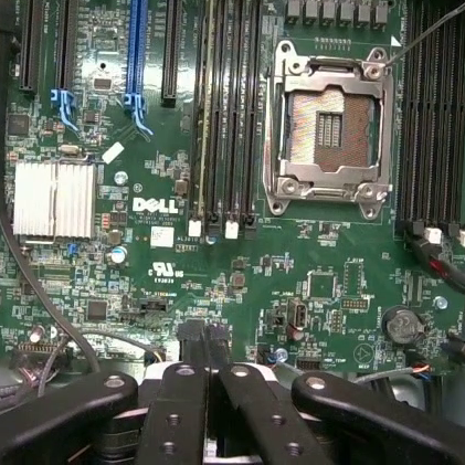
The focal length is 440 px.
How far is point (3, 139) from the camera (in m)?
0.250
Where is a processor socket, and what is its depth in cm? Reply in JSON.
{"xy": [330, 105], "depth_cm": 25.5}
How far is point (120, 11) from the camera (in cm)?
25.5
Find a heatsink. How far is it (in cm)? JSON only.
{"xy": [55, 193], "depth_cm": 24.7}
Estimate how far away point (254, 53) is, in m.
0.254
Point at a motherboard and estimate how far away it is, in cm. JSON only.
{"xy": [224, 161], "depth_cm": 25.4}
